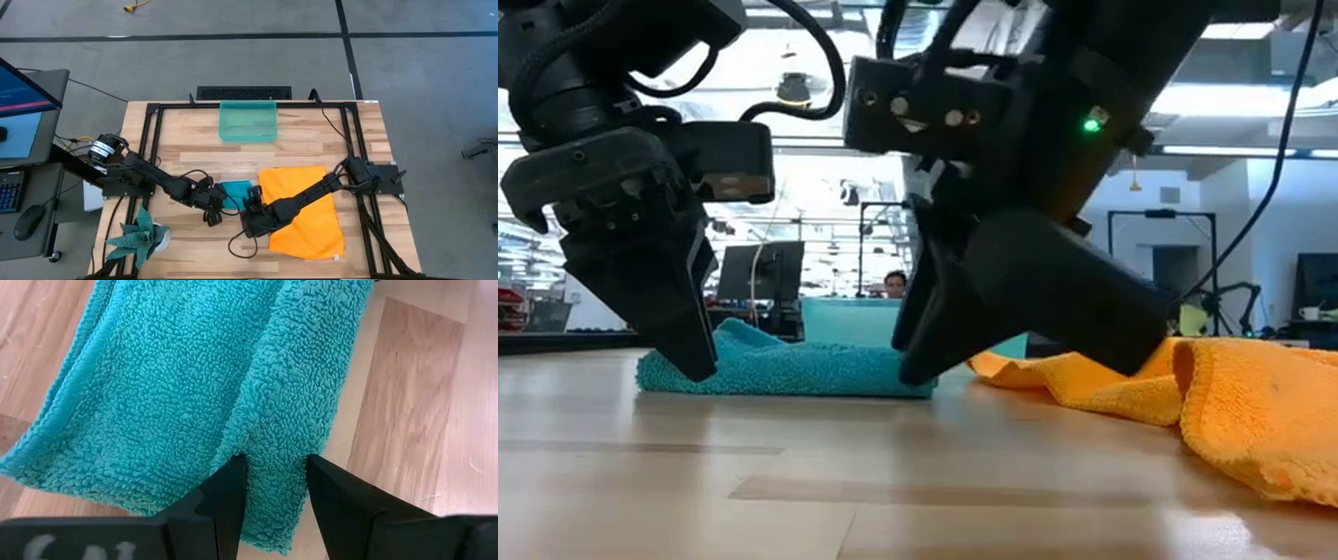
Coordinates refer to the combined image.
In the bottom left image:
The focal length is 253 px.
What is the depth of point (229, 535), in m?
0.07
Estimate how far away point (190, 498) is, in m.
0.07
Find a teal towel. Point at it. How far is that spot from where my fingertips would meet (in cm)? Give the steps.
Where the fingertips would meet: pixel (274, 466), depth ≈ 11.0 cm
Teal towel: pixel (274, 463), depth ≈ 10.4 cm
Ahead = object depth - fingertip depth = 10.4 - 11.0 = -0.6 cm
Right of the fingertips ≈ -0.1 cm
Down from the fingertips ≈ -0.2 cm
Straight-line distance = √(ahead² + right² + down²) = √((-0.6)² + (-0.1)² + (-0.2)²) = 0.6 cm
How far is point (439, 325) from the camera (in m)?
0.13
